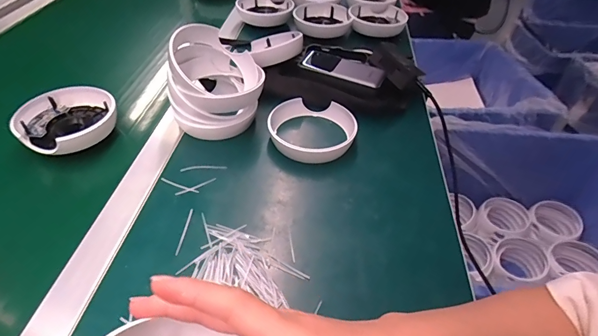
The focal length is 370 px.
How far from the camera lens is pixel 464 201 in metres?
0.939

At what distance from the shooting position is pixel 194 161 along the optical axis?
0.467 meters

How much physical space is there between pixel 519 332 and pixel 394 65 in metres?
0.402

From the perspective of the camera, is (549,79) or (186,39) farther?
(549,79)

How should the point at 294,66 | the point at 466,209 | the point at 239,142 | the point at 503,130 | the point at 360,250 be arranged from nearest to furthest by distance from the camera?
the point at 360,250 < the point at 239,142 < the point at 294,66 < the point at 503,130 < the point at 466,209

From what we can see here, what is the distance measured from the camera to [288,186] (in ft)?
1.447

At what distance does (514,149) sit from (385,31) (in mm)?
425

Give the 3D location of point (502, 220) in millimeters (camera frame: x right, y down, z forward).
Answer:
(527, 136, 952)

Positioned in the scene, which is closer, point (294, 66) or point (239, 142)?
point (239, 142)

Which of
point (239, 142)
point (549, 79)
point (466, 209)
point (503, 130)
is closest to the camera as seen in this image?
point (239, 142)

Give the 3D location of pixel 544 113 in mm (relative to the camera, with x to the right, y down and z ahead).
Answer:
(588, -131, 881)

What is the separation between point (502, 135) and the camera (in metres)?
0.837

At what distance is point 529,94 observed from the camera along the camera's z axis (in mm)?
997

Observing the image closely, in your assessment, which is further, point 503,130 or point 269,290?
point 503,130

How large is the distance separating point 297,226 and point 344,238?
0.170 feet

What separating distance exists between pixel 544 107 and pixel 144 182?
0.908 m

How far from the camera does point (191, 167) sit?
1.502ft

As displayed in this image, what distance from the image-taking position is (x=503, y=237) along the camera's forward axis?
0.859 m

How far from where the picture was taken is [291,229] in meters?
0.393

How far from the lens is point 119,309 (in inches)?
12.69

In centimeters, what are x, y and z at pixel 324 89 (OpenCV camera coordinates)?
(3.8, -11.6, 54.3)

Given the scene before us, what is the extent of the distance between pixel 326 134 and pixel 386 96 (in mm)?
108

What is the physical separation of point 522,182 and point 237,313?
3.085 ft
